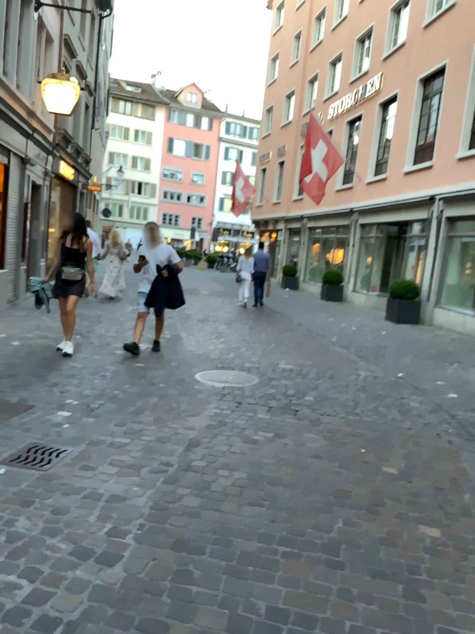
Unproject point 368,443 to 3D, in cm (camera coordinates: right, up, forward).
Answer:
(101, -102, 405)

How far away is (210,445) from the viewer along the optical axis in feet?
12.1

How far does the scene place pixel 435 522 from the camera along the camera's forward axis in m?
2.90

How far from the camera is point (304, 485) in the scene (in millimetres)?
3170

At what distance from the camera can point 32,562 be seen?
217 centimetres

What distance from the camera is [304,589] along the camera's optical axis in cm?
217

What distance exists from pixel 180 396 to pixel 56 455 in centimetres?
172

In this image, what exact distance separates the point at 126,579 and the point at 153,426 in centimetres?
189

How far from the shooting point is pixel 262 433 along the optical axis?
4074 mm

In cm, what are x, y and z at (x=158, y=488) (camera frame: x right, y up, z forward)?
(-43, -99, 294)

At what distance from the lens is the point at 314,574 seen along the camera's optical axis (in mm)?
2281

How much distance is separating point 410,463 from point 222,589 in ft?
6.76

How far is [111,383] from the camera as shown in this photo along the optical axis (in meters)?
4.99

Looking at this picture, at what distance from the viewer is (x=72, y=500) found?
107 inches

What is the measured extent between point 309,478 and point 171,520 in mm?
1027

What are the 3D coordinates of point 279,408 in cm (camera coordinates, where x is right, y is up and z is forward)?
(39, -90, 486)
